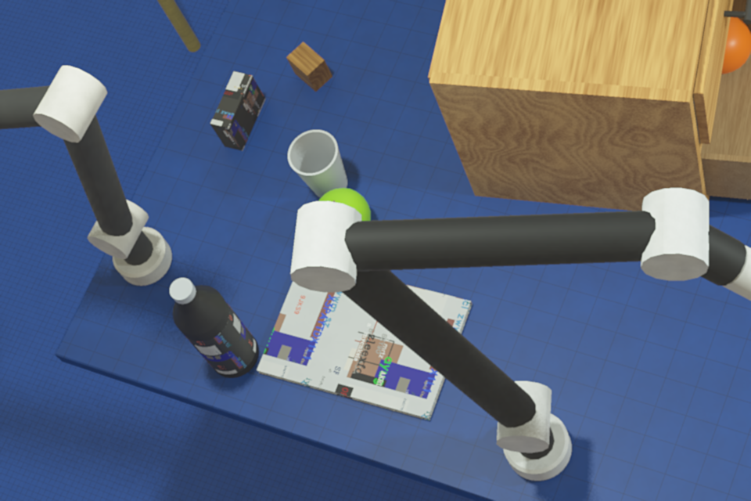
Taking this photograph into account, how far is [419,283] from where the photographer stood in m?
2.30

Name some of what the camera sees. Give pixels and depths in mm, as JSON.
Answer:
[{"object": "box", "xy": [238, 110], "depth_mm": 2415}, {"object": "block", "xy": [309, 66], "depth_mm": 2439}]

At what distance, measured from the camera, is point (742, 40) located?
2.25 metres

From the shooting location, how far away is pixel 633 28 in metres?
2.04

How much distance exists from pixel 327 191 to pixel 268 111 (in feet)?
0.62

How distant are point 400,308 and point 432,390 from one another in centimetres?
49.4

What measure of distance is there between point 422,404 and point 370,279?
21.94 inches

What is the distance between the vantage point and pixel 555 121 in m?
2.09

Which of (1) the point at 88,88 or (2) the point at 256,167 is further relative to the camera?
(2) the point at 256,167

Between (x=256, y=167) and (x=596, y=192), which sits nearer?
(x=596, y=192)

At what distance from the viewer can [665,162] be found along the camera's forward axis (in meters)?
2.13

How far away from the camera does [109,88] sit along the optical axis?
11.231ft

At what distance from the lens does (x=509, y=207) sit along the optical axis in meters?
2.32

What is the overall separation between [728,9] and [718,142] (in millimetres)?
197

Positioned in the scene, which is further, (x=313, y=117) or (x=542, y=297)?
(x=313, y=117)

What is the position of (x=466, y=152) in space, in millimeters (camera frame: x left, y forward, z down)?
(-119, 2223, -128)

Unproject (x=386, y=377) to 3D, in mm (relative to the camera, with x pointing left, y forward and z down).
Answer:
(-15, 2242, 167)

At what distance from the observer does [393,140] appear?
2.41 m
